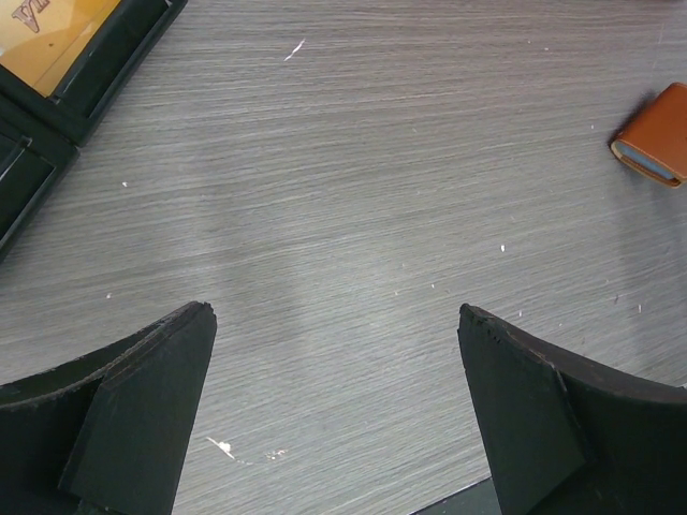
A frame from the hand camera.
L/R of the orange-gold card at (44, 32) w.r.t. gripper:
left
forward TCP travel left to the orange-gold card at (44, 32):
0.193 m
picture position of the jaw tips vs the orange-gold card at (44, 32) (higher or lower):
lower
